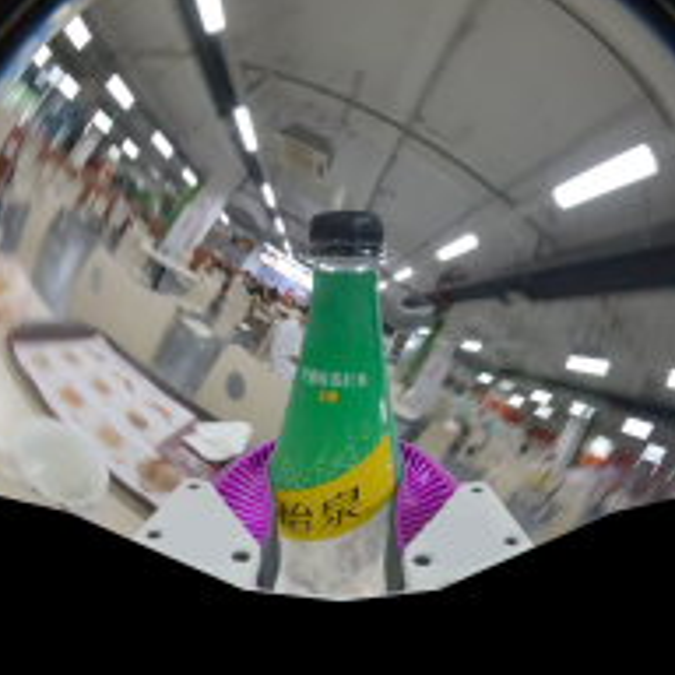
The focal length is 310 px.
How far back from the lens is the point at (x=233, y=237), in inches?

280.2

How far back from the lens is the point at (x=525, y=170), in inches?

98.4

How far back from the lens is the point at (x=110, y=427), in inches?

12.2

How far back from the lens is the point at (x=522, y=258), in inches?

162.0

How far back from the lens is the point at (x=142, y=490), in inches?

10.2

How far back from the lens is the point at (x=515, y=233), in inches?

146.8

